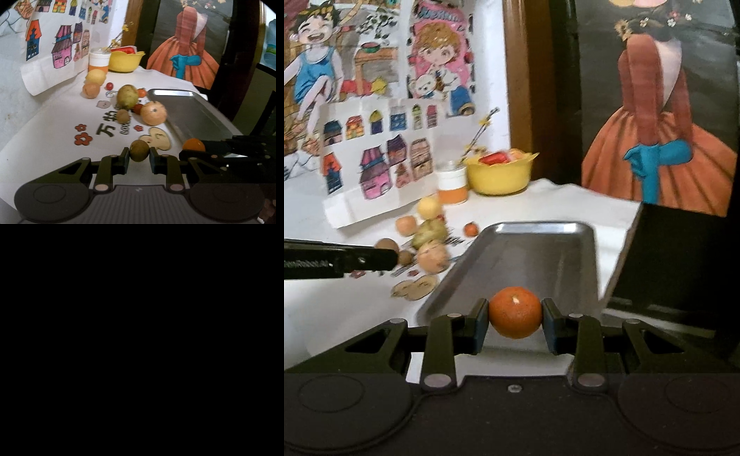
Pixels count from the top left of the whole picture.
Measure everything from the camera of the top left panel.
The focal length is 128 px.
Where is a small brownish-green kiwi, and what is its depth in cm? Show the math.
Location: (139, 150)
Opposite edges: (137, 161), (141, 139)
Apparent size = √((141 - 137)² + (161 - 139)²) = 22 px
Physical size ≈ 2.8 cm
Distance = focal length × physical size / apparent size = 128 × 2.8 / 22 = 16.3 cm
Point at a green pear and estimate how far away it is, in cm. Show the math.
Location: (127, 98)
Opposite edges: (117, 94), (138, 99)
Apparent size = √((138 - 117)² + (99 - 94)²) = 22 px
Physical size ≈ 4.9 cm
Distance = focal length × physical size / apparent size = 128 × 4.9 / 22 = 28.5 cm
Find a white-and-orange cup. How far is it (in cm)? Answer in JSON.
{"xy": [99, 60], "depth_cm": 41.9}
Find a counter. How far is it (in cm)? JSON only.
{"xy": [52, 131], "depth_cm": 18.9}
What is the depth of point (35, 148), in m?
0.149
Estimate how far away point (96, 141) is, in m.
0.198
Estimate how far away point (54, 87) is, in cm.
26.7
